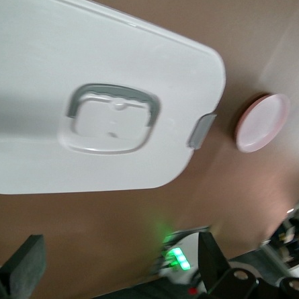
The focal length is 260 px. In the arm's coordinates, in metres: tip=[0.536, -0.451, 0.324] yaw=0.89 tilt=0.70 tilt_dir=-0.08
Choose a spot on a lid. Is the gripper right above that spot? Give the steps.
Lid: at (83, 97)
Going straight down, the gripper lands at: (60, 111)
Error right in the picture ≈ 0.029 m
Error up in the picture ≈ 0.010 m
Picture right, in the arm's axes = (cos(yaw), sin(yaw)) = (cos(0.89), sin(0.89)) = (0.629, 0.777)
Picture up, in the arm's axes = (-sin(yaw), cos(yaw)) = (-0.777, 0.629)
Move = error right × picture right + error up × picture up = 0.029 × (0.629, 0.777) + 0.010 × (-0.777, 0.629) = (0.010, 0.029) m
Target = tip + move = (0.536, -0.451) + (0.010, 0.029) = (0.546, -0.422) m
Distance to move = √(0.010² + 0.029²) = 0.031 m
Lined up (within 0.02 m)? 0.031 ≥ 0.02, so no
